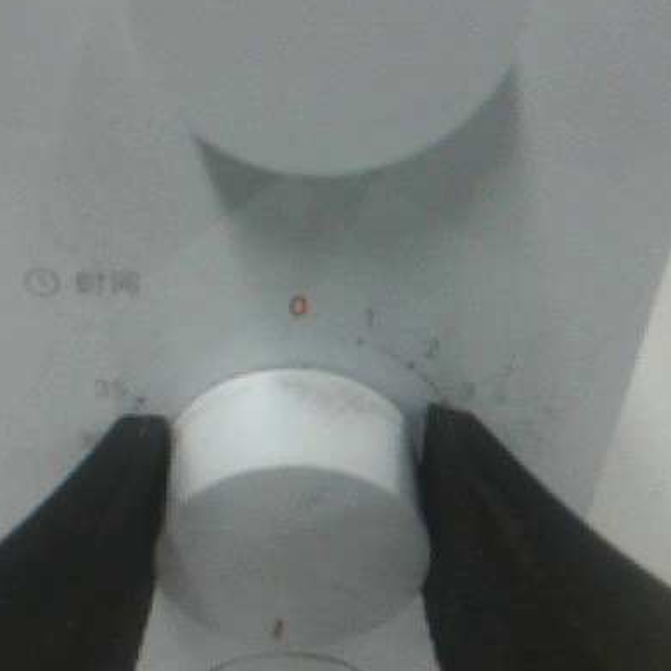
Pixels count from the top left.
The gripper tips — how far from the timer knob at [294, 543]? Use cm. Just the number.
=> 1.2
Please report the distance between the lens and the round button at [325, 18]. Use cm. Just the number.
=> 7.5
Say the move that gets the fingers lined up with the round button at [325, 18]. Use cm. Just the number. Use signs: + is right and up.
=> [+0.3, +6.4]
